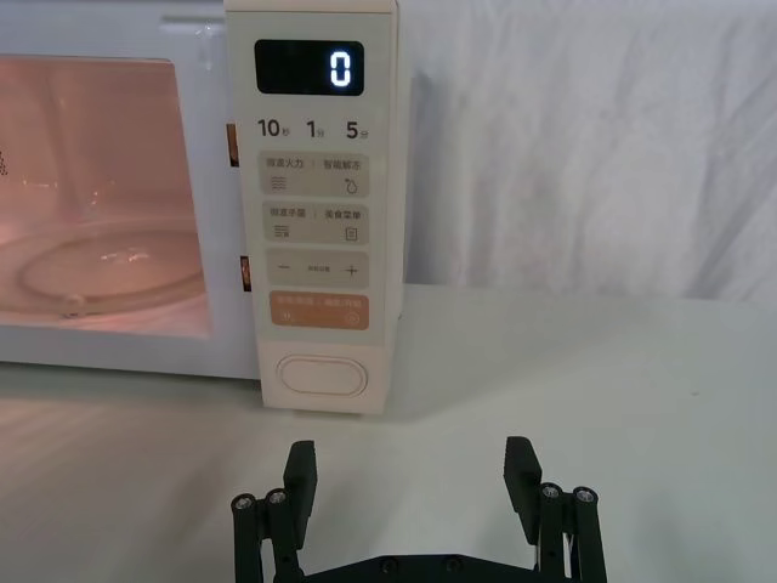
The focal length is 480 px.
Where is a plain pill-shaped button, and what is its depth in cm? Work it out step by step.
Position in the image: (322, 375)
Endpoints: (276, 372), (367, 378)
Size in the image = √((367 - 276)² + (378 - 372)²) = 91 px
Actual size ≈ 5.8 cm
Depth = focal length · actual size / size in the image = 480 · 5.8 / 91 = 30.6 cm
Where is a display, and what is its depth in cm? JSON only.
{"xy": [310, 68], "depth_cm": 22.8}
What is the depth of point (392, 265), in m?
0.28
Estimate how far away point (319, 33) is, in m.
0.22
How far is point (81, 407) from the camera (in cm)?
33.0
